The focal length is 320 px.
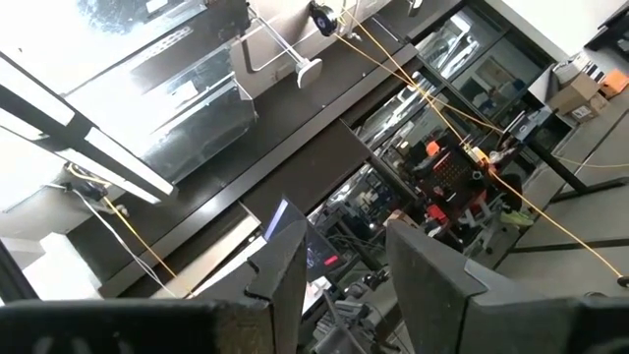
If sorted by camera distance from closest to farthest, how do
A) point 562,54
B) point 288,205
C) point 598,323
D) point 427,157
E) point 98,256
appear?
point 598,323, point 288,205, point 427,157, point 98,256, point 562,54

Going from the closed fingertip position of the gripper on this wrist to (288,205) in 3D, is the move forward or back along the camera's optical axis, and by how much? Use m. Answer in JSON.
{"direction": "forward", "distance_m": 1.061}

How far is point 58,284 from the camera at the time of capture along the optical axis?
2993 millimetres

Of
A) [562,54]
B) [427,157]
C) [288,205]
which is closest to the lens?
[288,205]

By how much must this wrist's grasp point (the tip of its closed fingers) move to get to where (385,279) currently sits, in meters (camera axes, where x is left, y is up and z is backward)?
(-0.256, -0.397, -1.185)

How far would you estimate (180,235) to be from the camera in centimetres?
338.6

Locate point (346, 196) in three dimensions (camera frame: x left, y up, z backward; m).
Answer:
(-0.299, -0.210, -3.662)

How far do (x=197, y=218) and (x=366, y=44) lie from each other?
2.829 metres

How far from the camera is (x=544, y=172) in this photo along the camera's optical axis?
3646mm

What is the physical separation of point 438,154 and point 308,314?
71.56 inches

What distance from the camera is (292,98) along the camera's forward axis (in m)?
3.704

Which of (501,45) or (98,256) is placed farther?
(501,45)

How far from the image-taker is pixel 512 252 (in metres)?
3.043

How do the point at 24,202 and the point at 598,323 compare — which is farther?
the point at 24,202

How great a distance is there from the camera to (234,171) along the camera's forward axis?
355.0 centimetres

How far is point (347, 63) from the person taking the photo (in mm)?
3809

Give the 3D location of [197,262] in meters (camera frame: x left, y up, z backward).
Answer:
(1.315, -0.897, -3.371)

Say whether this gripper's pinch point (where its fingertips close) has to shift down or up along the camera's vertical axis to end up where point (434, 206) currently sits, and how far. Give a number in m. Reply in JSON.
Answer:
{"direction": "down", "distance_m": 0.202}

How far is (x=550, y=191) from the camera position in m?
3.351

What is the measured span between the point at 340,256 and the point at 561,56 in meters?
4.282

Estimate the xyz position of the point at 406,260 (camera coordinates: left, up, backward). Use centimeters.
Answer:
(-2.3, -2.2, -8.6)

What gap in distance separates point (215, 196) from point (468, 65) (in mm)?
3370

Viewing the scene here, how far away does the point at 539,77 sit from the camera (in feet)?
12.578

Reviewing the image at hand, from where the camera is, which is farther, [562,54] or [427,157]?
[562,54]

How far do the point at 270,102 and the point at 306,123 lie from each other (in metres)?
0.476

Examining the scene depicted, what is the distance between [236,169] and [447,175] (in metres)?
2.233

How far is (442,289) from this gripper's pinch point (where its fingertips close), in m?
0.045
